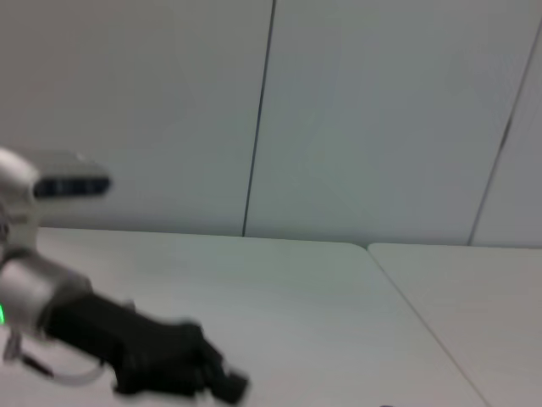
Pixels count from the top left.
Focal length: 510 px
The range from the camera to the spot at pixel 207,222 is 759 millimetres.
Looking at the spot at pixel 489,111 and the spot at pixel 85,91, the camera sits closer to the spot at pixel 85,91.
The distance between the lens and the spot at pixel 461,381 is 541 millimetres.
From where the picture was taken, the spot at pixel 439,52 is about 707 millimetres away.
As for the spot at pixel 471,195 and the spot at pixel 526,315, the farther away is the spot at pixel 471,195.
